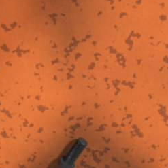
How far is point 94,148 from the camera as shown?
178mm

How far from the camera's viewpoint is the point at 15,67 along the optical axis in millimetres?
153

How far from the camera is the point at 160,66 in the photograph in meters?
0.16

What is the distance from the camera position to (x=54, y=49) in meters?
0.15

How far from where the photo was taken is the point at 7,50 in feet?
0.49

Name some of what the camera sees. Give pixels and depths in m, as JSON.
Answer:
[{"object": "bolt", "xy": [72, 156], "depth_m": 0.168}]

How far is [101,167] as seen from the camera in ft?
0.61

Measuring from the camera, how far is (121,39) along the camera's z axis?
0.15m

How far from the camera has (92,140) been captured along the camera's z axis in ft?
0.58
